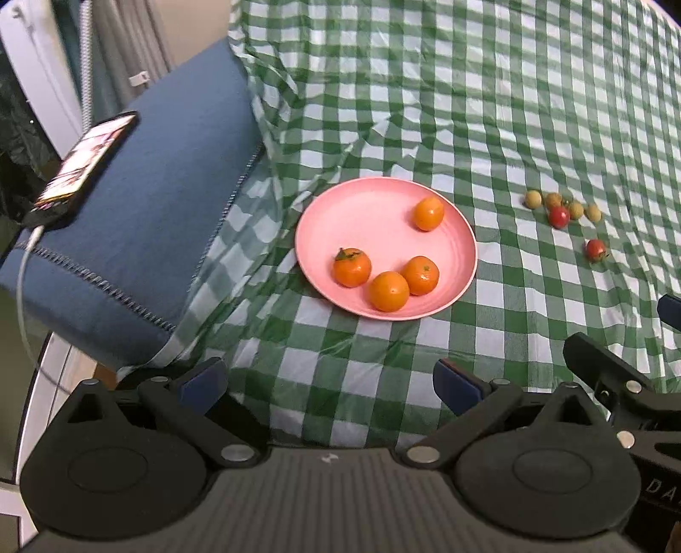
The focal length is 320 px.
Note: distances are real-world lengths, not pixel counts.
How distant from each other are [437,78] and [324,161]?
0.30m

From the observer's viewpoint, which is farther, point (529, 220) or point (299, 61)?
point (299, 61)

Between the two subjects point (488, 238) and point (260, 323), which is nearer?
point (260, 323)

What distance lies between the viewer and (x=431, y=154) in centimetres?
44.2

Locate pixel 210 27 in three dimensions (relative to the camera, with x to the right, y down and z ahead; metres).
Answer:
(-0.360, -0.752, 0.649)

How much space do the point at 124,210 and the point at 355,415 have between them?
0.27 m

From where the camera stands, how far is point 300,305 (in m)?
0.32

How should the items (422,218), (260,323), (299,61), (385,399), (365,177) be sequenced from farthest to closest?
(299,61)
(365,177)
(422,218)
(260,323)
(385,399)

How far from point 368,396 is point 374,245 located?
0.17 metres

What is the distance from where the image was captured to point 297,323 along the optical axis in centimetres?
30.6

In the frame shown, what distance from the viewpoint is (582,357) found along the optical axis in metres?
0.11

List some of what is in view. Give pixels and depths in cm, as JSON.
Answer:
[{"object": "pink plate", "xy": [366, 213], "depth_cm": 37.6}, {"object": "blue cushion", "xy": [162, 179], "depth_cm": 25.1}, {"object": "lit phone", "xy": [83, 164], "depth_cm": 21.1}]

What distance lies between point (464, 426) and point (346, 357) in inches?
8.79

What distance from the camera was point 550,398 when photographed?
74mm

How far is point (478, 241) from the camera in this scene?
356mm

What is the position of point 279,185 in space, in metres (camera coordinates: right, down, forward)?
(-0.066, -0.121, 0.374)

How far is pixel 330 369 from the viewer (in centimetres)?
28.3

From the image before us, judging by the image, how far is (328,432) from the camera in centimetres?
26.0
